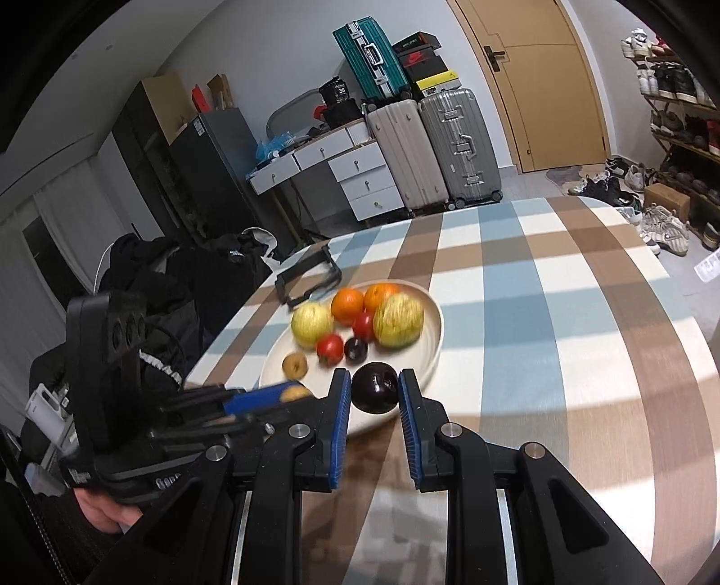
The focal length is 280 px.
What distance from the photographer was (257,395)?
170mm

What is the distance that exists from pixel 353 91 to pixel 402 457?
1937mm

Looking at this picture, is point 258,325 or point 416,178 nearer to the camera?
point 258,325

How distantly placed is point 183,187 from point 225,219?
2.358ft

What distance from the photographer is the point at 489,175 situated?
1.389 meters

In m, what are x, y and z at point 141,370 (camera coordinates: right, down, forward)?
(-0.649, 0.165, 0.560)

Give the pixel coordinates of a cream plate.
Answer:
(432,333)

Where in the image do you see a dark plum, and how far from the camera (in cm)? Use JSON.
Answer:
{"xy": [375, 388], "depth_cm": 11.8}

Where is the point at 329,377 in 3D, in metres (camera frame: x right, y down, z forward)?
(-0.044, 0.065, 0.268)

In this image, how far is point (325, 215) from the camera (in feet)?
7.419

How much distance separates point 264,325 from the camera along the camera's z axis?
1.382 ft

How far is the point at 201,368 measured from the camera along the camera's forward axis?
0.402 m

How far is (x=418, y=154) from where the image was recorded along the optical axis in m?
1.423

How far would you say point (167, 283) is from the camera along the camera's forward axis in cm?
62.6

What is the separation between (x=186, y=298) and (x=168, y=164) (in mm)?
2269

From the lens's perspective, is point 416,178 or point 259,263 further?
point 416,178

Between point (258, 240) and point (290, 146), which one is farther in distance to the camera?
point (290, 146)

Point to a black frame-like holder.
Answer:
(308, 279)

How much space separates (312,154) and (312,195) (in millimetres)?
619

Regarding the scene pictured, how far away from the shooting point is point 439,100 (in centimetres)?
116.9
